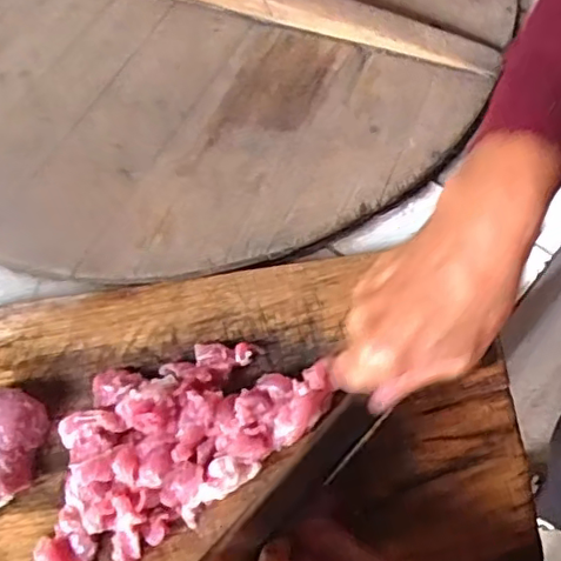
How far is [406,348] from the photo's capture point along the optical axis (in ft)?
0.970

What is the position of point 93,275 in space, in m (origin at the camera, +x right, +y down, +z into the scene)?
(-0.128, -0.004, 0.499)

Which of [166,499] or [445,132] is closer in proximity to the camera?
[166,499]

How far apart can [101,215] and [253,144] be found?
0.124m

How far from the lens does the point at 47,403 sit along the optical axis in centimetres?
47.1

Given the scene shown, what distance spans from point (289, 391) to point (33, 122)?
1.053ft

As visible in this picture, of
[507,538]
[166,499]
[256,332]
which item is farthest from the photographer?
[256,332]

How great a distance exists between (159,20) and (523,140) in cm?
43.7

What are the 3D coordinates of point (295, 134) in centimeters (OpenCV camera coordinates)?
(1.4, -11.5, 52.8)

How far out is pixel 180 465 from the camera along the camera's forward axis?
415mm

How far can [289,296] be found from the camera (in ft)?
1.530

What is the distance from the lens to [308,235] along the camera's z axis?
48.4 cm

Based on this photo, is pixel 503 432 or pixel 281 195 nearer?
pixel 503 432

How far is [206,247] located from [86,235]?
9.3 centimetres

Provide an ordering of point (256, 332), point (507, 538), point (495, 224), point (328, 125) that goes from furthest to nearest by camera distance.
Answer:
1. point (328, 125)
2. point (256, 332)
3. point (507, 538)
4. point (495, 224)

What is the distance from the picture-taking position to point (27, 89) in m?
0.603

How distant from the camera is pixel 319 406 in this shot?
412 mm

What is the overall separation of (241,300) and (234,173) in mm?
103

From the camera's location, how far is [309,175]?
1.663 ft

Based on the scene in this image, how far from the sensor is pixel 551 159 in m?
0.281

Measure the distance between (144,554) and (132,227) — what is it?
0.734ft

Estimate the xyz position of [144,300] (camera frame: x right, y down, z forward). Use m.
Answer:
(-0.092, 0.013, 0.490)

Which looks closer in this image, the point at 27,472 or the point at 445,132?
the point at 27,472
